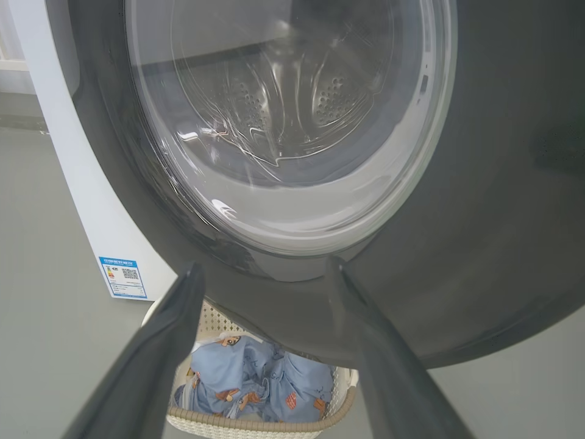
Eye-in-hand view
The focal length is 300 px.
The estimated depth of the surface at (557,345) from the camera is 622 mm.
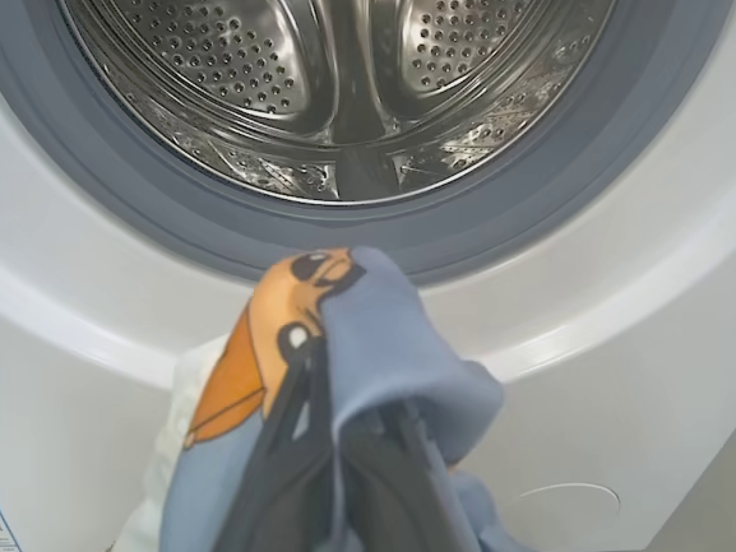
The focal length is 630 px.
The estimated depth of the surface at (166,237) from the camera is 302 mm.
